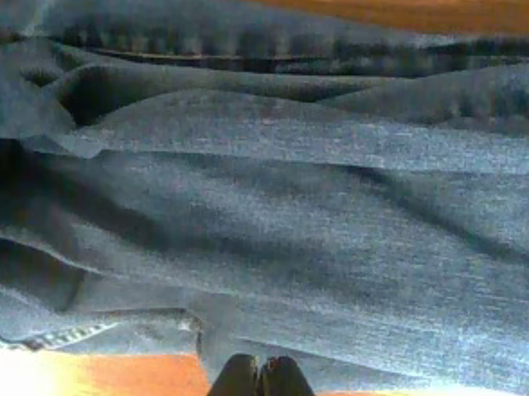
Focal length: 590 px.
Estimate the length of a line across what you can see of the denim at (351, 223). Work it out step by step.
Actual span ≈ 19.1 cm
Endpoints: (327, 389), (380, 27)
Apparent span = √((380 − 327)² + (389 − 27)²) = 366 px
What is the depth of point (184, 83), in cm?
30.5
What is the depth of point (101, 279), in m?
0.31
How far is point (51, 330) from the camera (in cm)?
31.1
